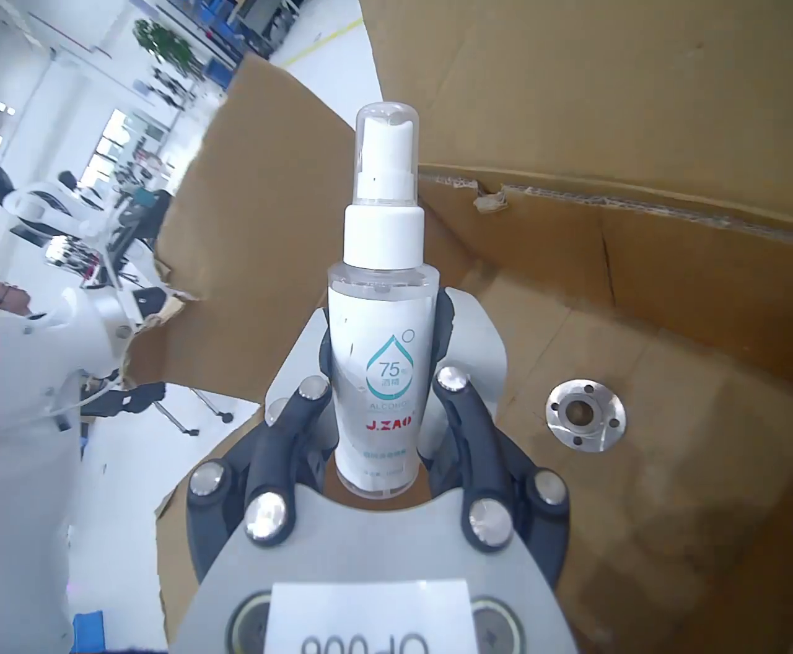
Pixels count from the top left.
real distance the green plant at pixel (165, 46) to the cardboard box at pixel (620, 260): 633.1 centimeters
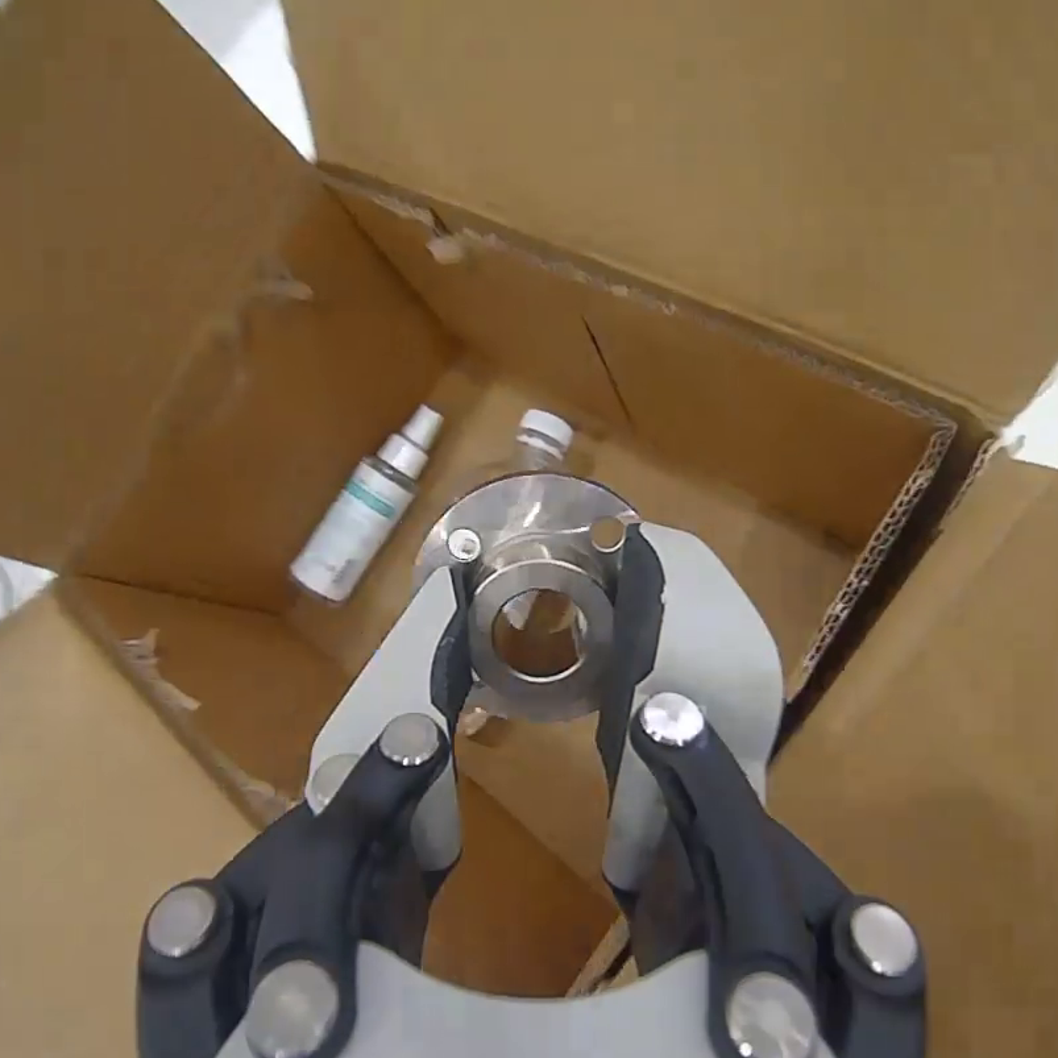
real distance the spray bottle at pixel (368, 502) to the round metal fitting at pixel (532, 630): 28.4 centimeters
